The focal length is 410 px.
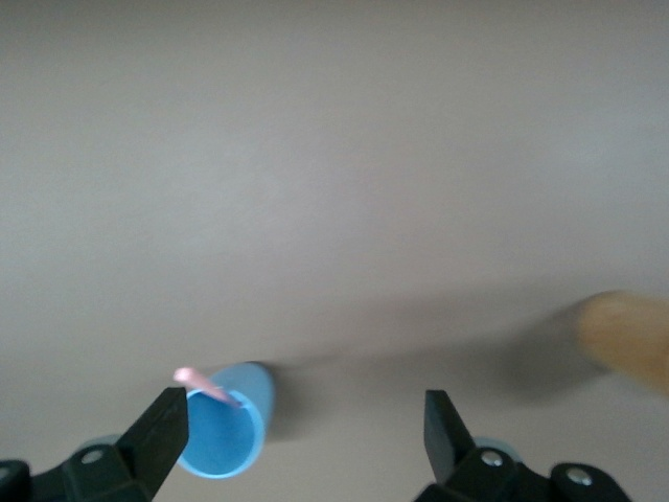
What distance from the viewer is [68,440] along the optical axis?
44.9 cm

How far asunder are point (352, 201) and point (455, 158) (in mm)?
114

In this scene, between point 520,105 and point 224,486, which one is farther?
point 224,486

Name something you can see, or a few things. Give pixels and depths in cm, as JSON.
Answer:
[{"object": "blue cup", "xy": [225, 430], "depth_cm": 38.0}]

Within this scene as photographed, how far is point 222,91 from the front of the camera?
16.60 inches

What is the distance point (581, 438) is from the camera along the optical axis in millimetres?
422

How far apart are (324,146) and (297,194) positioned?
0.056 m

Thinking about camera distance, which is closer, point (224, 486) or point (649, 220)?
point (649, 220)

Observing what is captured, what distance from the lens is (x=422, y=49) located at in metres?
0.410

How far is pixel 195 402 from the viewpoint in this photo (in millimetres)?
363

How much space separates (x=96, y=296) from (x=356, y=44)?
387 millimetres

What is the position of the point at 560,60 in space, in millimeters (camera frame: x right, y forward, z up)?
(225, 404, 194)

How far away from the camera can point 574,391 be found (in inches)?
16.51

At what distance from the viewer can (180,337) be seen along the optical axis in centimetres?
43.7

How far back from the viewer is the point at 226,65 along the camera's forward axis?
420 millimetres

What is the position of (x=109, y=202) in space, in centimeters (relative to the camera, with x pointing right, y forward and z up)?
(-24.6, 43.4, 5.4)

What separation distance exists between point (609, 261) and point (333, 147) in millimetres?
307
